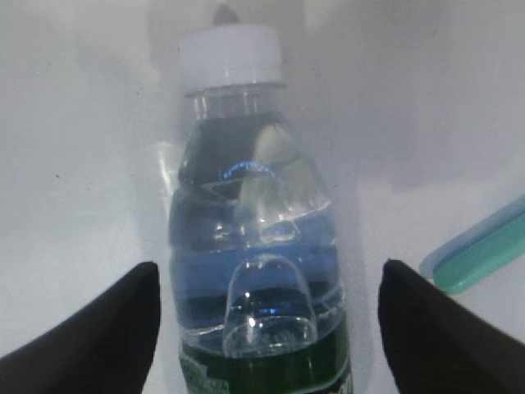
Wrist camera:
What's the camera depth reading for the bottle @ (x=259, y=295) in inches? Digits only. 5
